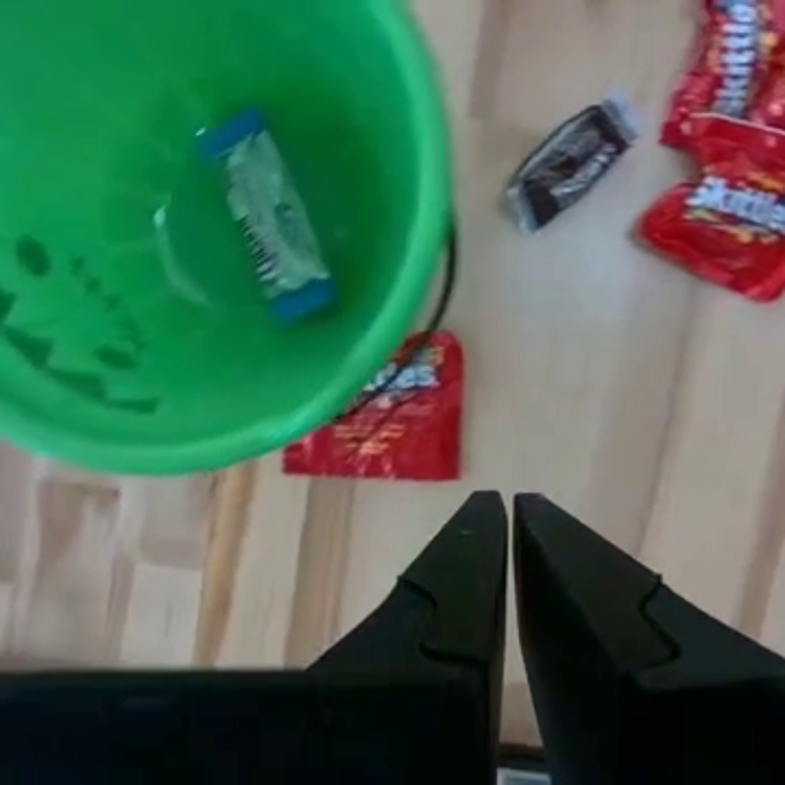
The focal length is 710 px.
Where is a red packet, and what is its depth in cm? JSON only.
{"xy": [733, 221], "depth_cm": 31.3}
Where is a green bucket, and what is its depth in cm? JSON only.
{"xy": [70, 308], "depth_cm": 25.8}
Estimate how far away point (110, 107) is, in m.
0.275
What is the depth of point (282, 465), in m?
0.332
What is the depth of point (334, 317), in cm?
30.5
